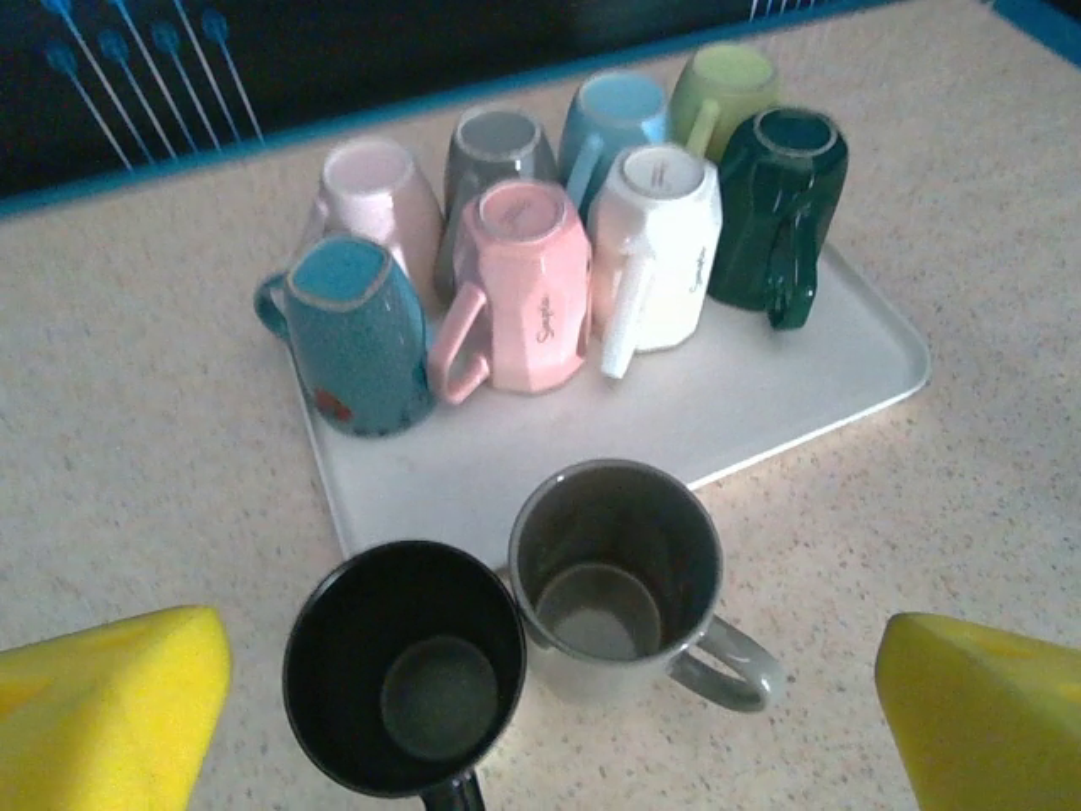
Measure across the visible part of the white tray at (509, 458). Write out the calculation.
True span ≈ 38.3 cm
Opposite edges: (329, 509), (915, 327)
Span in the image = √((915 - 329)² + (509 - 327)²) = 614 px
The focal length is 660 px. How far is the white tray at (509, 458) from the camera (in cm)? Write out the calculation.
Distance from the camera = focal length · true span / span in the image = 660 · 38.3 / 614 = 41.2 cm
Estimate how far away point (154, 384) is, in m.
0.424
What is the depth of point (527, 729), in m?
0.314
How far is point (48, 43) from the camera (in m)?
0.467
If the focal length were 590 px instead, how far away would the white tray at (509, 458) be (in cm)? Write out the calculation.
Distance from the camera = focal length · true span / span in the image = 590 · 38.3 / 614 = 36.8 cm
